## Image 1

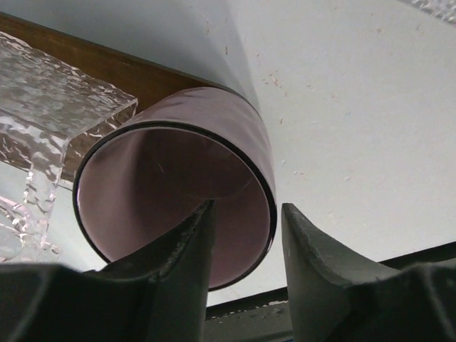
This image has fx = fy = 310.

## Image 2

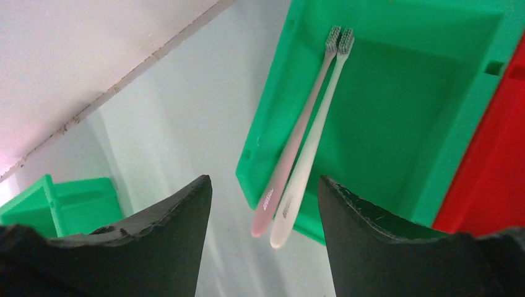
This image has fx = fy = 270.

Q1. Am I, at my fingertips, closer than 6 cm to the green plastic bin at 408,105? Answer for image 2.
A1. No

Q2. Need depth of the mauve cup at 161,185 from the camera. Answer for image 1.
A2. That's 19.9 cm.

